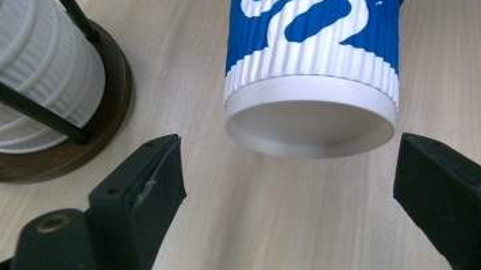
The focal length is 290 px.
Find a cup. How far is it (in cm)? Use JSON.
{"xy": [311, 78], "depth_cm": 7.8}
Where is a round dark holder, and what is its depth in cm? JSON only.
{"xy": [38, 166], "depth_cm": 15.4}
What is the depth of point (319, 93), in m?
0.077
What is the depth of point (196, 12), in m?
0.207
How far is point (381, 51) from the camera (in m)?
0.083
